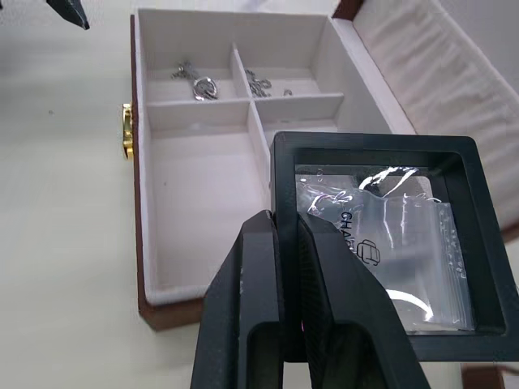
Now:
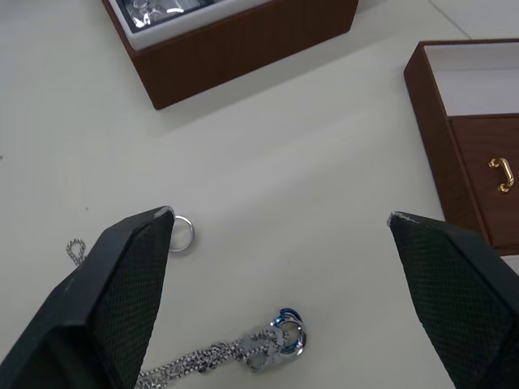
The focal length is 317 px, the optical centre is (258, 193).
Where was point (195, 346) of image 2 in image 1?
out of view
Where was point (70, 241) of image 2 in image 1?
out of view
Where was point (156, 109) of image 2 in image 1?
[156, 331]
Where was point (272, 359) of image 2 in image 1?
out of view
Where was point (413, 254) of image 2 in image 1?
on the gripper
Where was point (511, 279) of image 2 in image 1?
on the gripper
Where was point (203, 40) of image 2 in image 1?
hidden
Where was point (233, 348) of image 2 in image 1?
out of view
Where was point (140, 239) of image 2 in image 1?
on the gripper
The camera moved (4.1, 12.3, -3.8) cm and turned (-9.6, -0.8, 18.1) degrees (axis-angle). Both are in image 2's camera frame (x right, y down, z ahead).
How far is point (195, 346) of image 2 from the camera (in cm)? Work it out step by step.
In image 1: out of view, so can't triangulate
Depth: about 16.6 cm
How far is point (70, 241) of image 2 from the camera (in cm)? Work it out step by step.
In image 1: out of view, so can't triangulate
Depth: about 19.0 cm
